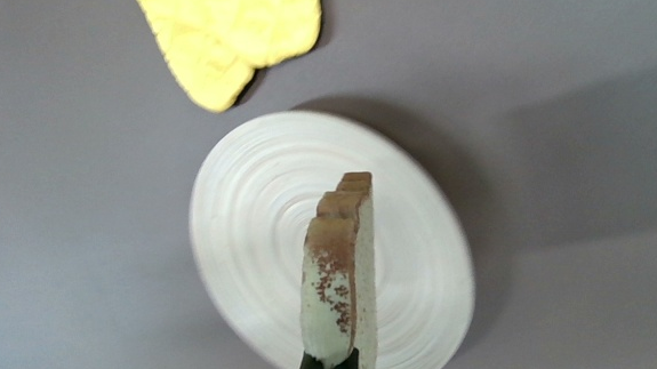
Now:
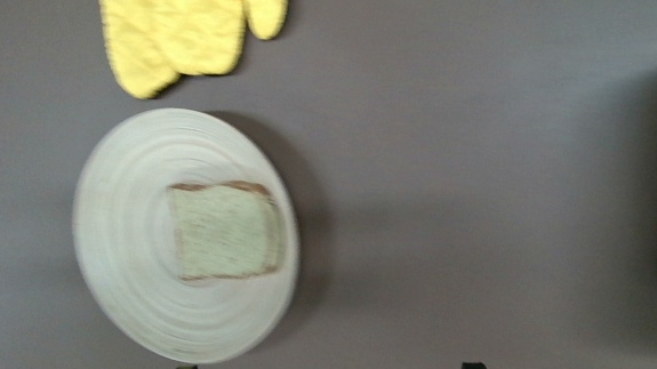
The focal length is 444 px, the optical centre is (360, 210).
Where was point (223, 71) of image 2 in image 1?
[307, 47]
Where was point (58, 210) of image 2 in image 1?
[180, 251]
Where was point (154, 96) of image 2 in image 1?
[235, 103]
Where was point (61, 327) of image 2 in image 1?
[221, 362]
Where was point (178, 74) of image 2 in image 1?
[256, 69]
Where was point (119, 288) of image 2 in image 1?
[266, 326]
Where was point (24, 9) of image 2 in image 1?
[75, 45]
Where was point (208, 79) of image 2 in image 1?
[292, 61]
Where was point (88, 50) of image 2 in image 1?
[150, 70]
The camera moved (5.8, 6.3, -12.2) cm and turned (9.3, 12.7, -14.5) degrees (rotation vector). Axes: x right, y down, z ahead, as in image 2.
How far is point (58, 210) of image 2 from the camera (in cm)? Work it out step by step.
Match in image 1: (180, 251)
Lens distortion: small
Without the rotation = (180, 251) rotated by (-9.3, -12.7, 14.5) degrees = (31, 267)
Disparity in y = 267 - 210 = 57 px
Pixels from centre = 267 - 210 = 57 px
Depth = (focal length * move down - pixels from centre * move ahead) / disparity = (444 * 6.3 - 57 * (-12.2)) / 57 = (2797.2 - (-695.4)) / 57 = 3492.6 / 57 = 61.3 cm
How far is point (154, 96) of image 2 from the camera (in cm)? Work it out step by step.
Match in image 1: (235, 103)
Lens distortion: small
Without the rotation = (235, 103) rotated by (-9.3, -12.7, 14.5) degrees = (151, 129)
Disparity in y = 129 - 96 = 33 px
Pixels from centre = 129 - 210 = -81 px
Depth = (focal length * move down - pixels from centre * move ahead) / disparity = (444 * 6.3 - (-81) * (-12.2)) / 33 = (2797.2 - 988.2) / 33 = 1809 / 33 = 54.8 cm
